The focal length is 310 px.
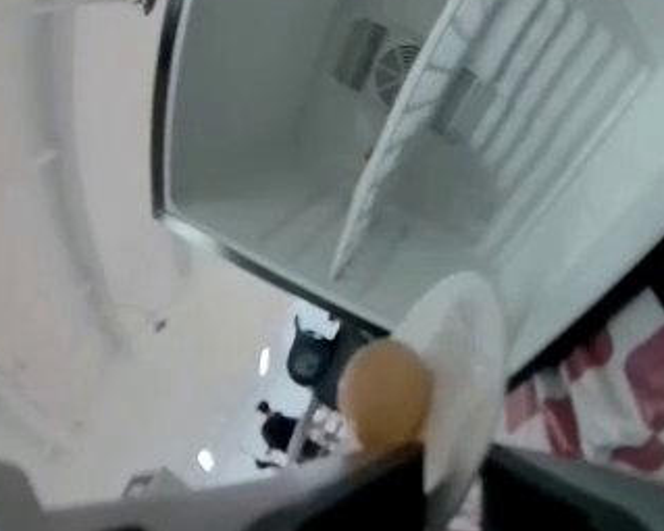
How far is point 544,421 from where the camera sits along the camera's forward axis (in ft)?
0.802

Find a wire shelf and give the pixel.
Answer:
[500,82]

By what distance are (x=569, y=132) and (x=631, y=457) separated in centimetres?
37.7

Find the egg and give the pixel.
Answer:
[386,390]

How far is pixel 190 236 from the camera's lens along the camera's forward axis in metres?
0.364

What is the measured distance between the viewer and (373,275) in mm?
350

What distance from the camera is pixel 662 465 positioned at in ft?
0.472

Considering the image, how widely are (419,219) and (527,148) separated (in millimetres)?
187

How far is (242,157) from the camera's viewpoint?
403 millimetres

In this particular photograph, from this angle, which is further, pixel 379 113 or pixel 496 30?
pixel 379 113

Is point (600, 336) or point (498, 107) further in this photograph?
point (498, 107)

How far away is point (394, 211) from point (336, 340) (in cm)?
63.4

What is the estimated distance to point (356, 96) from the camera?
1.341 ft

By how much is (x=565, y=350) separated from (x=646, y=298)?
0.097m

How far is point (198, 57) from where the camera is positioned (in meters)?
0.266

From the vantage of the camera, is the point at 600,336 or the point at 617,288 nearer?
the point at 617,288

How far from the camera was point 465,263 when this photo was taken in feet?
1.366

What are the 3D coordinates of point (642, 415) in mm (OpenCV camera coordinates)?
(219, 111, 138)

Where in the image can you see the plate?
[463,361]

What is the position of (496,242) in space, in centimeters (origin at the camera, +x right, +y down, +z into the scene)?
(24.2, -3.9, 42.5)
